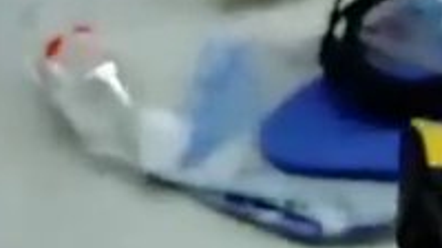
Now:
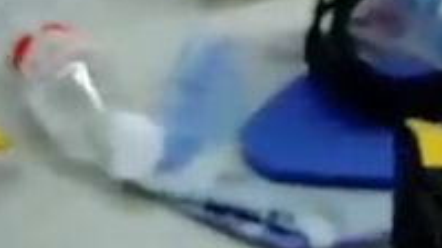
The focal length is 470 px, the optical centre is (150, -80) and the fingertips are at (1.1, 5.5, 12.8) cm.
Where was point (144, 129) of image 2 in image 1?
[169, 126]
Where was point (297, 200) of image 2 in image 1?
[311, 190]
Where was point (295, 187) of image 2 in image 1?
[309, 178]
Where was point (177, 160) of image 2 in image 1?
[200, 154]
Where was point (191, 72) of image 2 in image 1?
[212, 74]
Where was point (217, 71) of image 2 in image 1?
[237, 73]
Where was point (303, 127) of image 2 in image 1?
[317, 124]
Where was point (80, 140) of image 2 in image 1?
[108, 136]
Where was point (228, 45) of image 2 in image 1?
[247, 49]
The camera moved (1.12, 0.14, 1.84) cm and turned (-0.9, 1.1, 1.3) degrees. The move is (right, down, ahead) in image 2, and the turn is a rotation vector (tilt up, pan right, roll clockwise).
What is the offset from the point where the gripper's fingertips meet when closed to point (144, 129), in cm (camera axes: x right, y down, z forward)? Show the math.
Match in image 1: (169, 126)
Lens distortion: too large to triangulate
Depth by eye ≈ 20.6 cm
Right of the camera ≈ -0.3 cm
Down from the camera ≈ 9.8 cm
From the fingertips = (right, down, depth) − fingertips = (-0.3, 9.8, 20.6) − (1.1, 5.5, 12.8) = (-1.4, 4.3, 7.8) cm
Would the fingertips close on that exact spot? no
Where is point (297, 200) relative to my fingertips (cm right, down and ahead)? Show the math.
Match in image 1: (311, 190)
Lens distortion: significant, but it mostly cancels in the depth
Corrected for the turn = (311, 190) rotated by (0.9, -1.1, -1.3) degrees = (306, 175)
Disparity in y = 175 − 200 = -25 px
Pixels from centre = 175 − (-80) = 255 px
Depth = (focal length × move down − pixels from centre × move ahead) / disparity = (470 × 0.14 − 255 × 1.84) / (-25) = (65.8 − 469.2) / (-25) = -403.4 / (-25) = 16.1 cm
Right of the camera ≈ 6.0 cm
Down from the camera ≈ 11.4 cm
From the fingertips = (right, down, depth) − fingertips = (6.0, 11.4, 16.1) − (1.1, 5.5, 12.8) = (4.9, 5.9, 3.3) cm
Would the fingertips close on that exact spot? no
